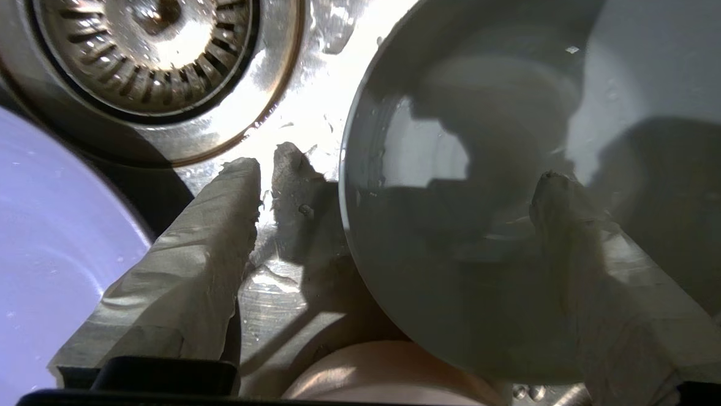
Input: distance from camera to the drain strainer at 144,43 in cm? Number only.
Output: 14.8
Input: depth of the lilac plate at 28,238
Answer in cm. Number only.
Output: 15.5
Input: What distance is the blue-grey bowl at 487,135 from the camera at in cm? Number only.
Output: 15.7
